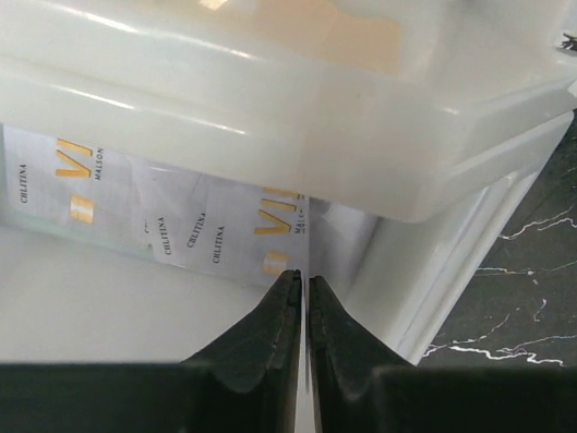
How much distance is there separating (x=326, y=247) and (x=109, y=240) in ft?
0.275

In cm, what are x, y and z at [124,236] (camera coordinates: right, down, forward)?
(-6.2, 0.8, 18.2)

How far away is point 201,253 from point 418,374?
15.3cm

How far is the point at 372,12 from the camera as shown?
116 mm

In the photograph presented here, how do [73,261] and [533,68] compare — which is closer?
[533,68]

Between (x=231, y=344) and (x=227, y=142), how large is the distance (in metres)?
0.039

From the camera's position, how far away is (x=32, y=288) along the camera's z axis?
16.9 centimetres

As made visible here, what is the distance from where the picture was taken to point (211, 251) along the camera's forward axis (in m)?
0.179

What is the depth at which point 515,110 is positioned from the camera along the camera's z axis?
0.072 m

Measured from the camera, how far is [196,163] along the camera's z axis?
0.070 metres

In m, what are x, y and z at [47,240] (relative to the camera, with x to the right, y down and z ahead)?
(-0.093, 0.009, 0.186)

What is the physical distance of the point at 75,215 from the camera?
0.589 feet

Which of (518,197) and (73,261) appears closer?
(518,197)

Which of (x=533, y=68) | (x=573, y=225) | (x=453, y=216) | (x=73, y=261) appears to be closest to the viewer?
(x=533, y=68)

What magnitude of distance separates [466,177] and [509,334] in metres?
0.151

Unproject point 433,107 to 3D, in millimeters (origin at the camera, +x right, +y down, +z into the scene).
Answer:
(19, -14, 61)

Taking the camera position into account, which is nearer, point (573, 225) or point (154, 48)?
point (154, 48)

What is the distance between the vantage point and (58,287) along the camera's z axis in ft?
0.561

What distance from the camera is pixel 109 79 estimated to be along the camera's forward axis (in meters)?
0.064

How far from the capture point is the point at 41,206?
0.180 metres

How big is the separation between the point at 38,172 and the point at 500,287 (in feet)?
0.581

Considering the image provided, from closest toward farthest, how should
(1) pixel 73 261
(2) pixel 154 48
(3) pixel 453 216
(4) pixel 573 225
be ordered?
(2) pixel 154 48
(3) pixel 453 216
(4) pixel 573 225
(1) pixel 73 261
